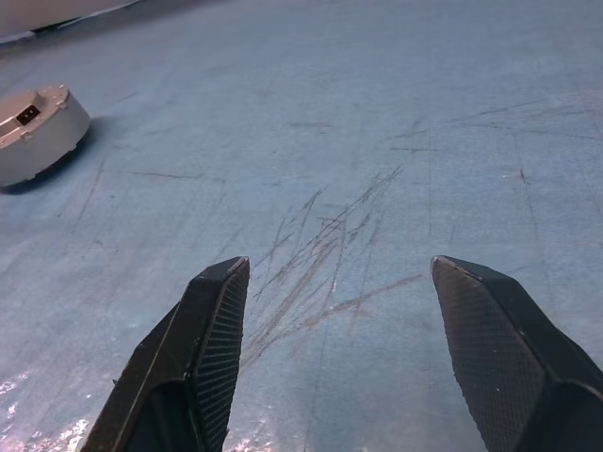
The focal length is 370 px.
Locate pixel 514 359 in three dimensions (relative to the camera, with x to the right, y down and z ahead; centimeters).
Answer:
(3.9, 2.4, 6.7)

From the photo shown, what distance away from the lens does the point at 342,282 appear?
0.475 ft

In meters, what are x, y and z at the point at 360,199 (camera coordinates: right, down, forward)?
(0.028, -0.014, 0.171)

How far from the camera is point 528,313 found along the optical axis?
0.07 metres

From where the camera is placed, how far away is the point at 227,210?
7.58 inches

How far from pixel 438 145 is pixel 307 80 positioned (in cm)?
11.9

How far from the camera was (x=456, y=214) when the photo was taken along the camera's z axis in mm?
150

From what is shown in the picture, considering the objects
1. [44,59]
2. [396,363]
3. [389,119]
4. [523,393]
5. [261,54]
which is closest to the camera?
[523,393]

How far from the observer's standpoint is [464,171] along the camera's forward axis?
0.16 metres

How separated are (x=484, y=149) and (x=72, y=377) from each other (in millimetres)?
204

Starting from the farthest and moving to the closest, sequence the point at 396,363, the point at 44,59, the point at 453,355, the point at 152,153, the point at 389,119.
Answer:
the point at 44,59
the point at 152,153
the point at 389,119
the point at 396,363
the point at 453,355

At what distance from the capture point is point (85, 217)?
0.23 metres

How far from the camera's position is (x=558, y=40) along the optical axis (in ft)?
0.68

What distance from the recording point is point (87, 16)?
1.990 ft

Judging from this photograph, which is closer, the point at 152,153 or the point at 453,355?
the point at 453,355

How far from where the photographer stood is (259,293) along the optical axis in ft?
0.50

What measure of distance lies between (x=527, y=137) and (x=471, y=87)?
5.1 centimetres

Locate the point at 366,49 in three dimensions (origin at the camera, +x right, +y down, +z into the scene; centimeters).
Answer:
(4.9, -12.9, 26.4)

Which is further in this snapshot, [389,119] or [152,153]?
[152,153]

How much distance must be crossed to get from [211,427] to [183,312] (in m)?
0.02

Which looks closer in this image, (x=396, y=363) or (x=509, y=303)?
(x=509, y=303)

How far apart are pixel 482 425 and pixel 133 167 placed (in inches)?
9.56

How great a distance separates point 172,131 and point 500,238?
0.730 feet
